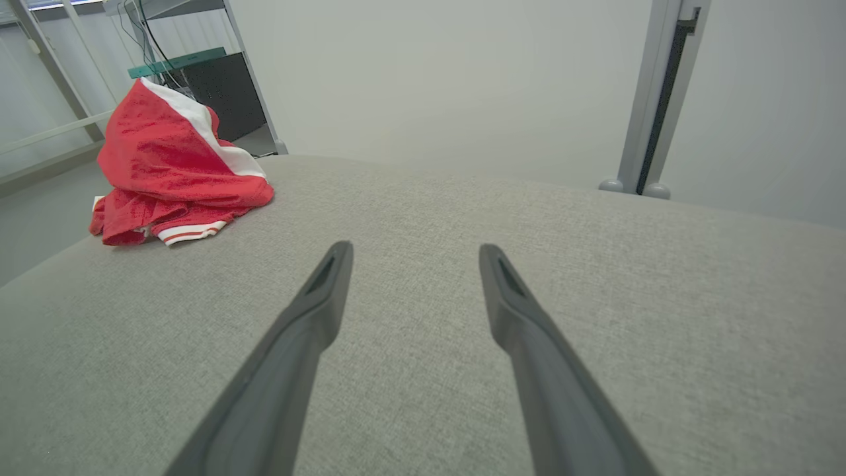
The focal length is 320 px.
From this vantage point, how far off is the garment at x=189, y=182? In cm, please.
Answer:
That's 32.6 centimetres.
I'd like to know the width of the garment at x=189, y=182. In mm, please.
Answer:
That'd be about 165 millimetres.
